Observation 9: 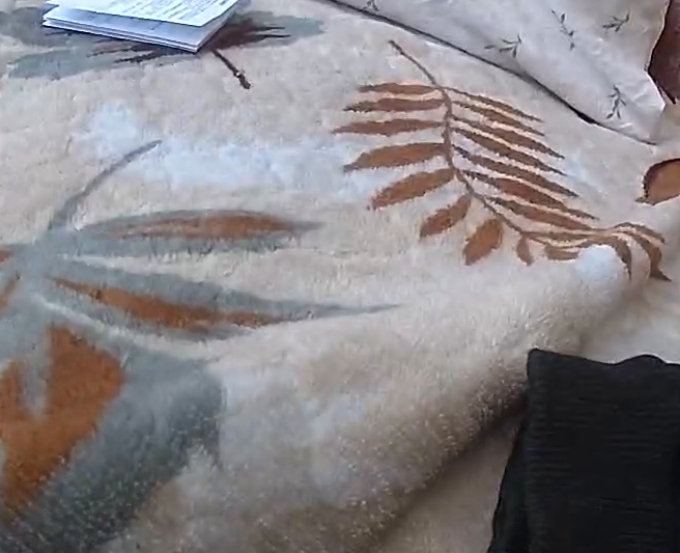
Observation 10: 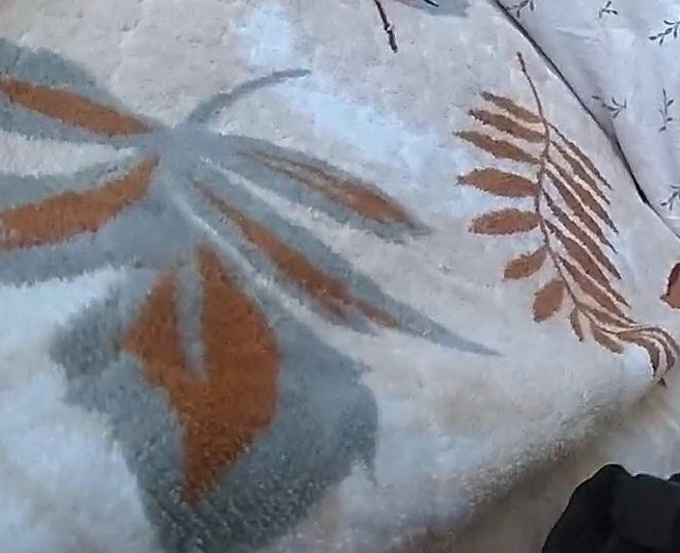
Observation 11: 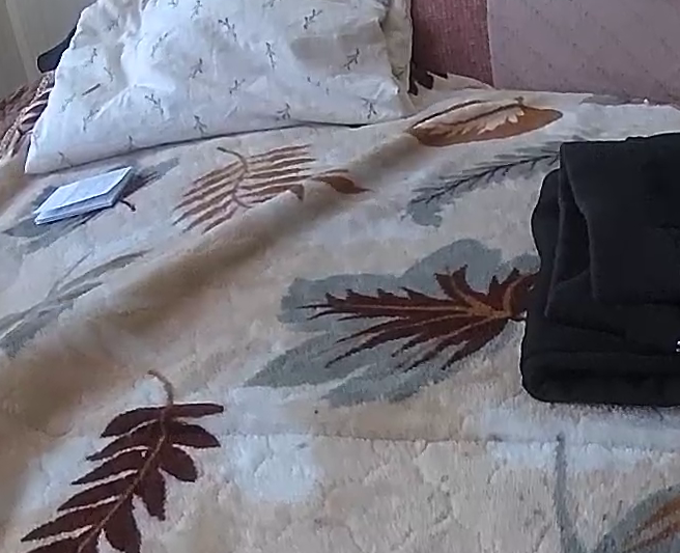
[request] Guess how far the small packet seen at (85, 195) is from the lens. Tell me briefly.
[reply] Its depth is about 53.5 cm.
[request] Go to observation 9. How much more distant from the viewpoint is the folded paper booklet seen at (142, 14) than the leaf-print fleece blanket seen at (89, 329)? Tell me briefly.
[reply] Looks like 13.7 cm.
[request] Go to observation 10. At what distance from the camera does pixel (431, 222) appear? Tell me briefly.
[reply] I'd estimate 20.0 cm.
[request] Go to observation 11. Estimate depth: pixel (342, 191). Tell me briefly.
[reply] I'd say 43.0 cm.
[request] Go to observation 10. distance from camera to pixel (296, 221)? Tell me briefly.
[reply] Its depth is about 15.7 cm.
